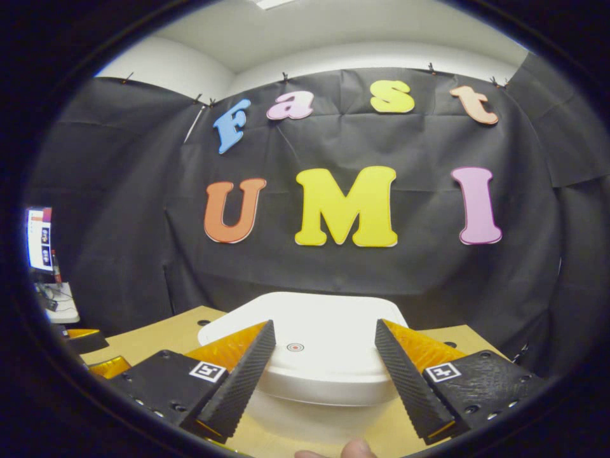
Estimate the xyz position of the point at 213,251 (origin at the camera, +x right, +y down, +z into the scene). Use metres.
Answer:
(-0.407, 0.107, 0.826)

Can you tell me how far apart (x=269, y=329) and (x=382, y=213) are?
0.578m

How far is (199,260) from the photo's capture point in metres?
0.847

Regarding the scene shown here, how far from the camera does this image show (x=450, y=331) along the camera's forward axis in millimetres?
495

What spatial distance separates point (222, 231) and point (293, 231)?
32.8 centimetres

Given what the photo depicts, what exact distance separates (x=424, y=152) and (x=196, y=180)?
1040 millimetres

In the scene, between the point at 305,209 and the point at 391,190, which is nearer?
the point at 391,190

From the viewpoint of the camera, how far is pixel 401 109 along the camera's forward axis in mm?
617

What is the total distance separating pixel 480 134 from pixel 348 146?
0.545m

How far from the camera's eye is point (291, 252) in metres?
0.718

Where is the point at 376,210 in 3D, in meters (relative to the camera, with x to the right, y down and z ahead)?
(0.231, -0.071, 0.628)

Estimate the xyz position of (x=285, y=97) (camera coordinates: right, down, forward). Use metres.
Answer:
(-0.121, -0.745, 0.816)

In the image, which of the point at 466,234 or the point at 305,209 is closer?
the point at 466,234

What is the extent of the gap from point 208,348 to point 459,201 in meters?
0.731

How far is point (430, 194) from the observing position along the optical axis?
0.567m

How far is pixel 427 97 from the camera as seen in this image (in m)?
0.571

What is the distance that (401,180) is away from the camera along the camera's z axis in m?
0.607

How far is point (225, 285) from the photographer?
2.609ft

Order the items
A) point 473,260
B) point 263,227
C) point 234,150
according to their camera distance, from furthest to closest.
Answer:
point 234,150, point 263,227, point 473,260

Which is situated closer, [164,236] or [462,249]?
[462,249]

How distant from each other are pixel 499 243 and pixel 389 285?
0.433m

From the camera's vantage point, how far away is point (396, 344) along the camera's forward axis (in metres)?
0.095

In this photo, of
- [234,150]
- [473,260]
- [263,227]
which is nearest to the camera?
[473,260]
